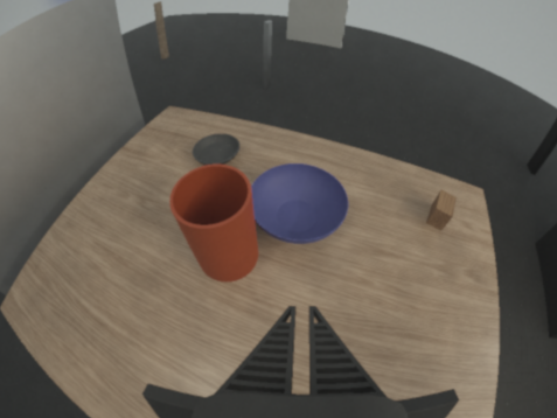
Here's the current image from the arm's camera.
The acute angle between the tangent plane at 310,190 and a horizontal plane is 34 deg.
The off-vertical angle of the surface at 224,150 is 88 deg.
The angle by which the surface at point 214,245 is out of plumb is 0 deg.
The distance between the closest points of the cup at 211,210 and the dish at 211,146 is 11 cm.
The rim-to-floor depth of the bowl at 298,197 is 4 cm.
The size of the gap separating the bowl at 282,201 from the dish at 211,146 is 8 cm.
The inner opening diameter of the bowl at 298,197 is 12 cm.
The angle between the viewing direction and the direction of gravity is 38 deg.
